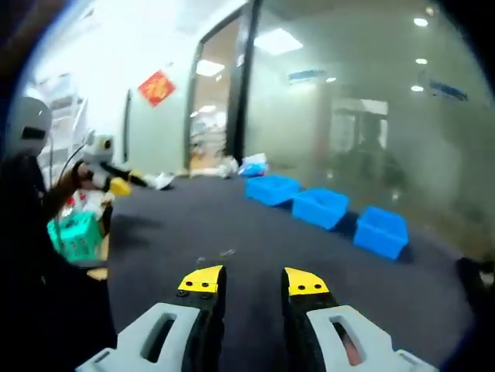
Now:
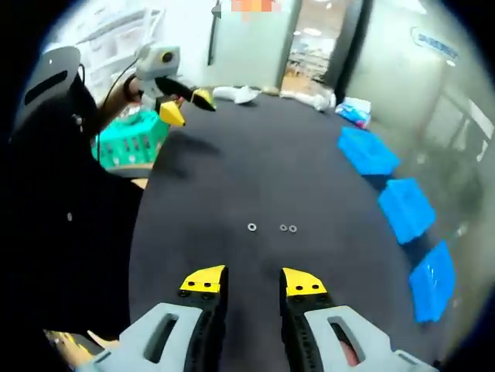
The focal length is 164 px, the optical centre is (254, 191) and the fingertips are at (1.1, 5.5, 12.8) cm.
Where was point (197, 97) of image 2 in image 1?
[133, 177]
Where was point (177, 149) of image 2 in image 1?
[124, 227]
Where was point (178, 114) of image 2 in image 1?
[126, 186]
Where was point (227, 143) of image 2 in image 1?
[164, 217]
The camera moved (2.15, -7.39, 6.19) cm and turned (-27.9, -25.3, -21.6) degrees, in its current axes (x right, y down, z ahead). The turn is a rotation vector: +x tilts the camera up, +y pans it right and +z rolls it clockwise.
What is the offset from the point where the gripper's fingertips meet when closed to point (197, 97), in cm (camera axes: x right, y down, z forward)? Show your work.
Same point in image 1: (133, 177)
Lens distortion: too large to triangulate
Depth: about 23.4 cm
Right of the camera: about -9.7 cm
Down from the camera: about -16.1 cm
From the fingertips = (right, down, depth) - fingertips = (-9.7, -16.1, 23.4) - (1.1, 5.5, 12.8) = (-10.8, -21.6, 10.6) cm
If I closed now, would that point be between the fingertips? no
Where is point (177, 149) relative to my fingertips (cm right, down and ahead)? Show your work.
Same point in image 1: (124, 227)
Lens distortion: too large to triangulate
Depth: about 26.6 cm
Right of the camera: about -14.0 cm
Down from the camera: about -7.7 cm
From the fingertips = (right, down, depth) - fingertips = (-14.0, -7.7, 26.6) - (1.1, 5.5, 12.8) = (-15.1, -13.2, 13.8) cm
If I closed now, would that point be between the fingertips? no
